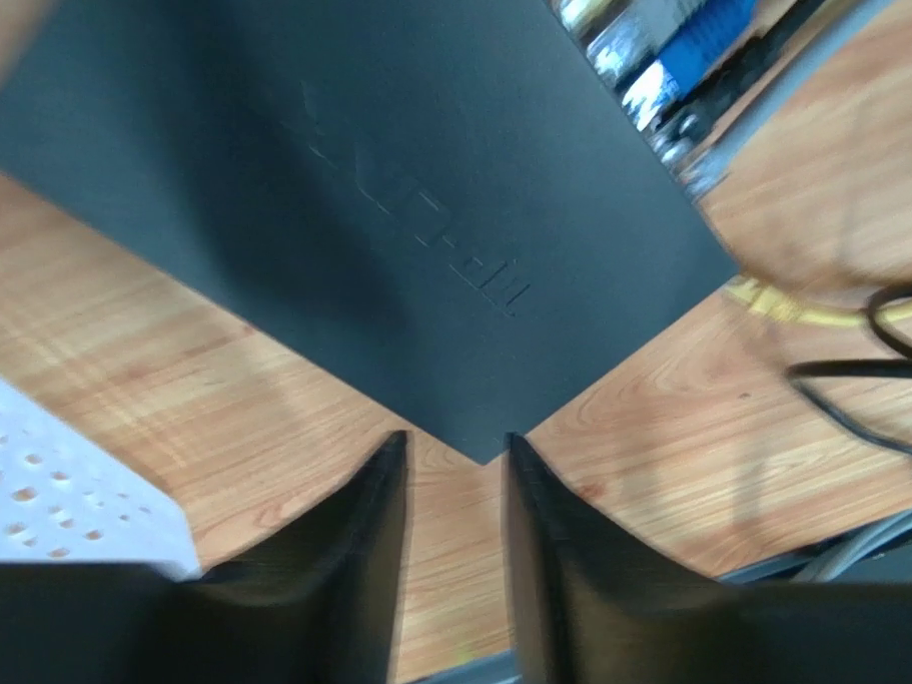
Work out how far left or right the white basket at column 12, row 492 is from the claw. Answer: 142 millimetres to the left
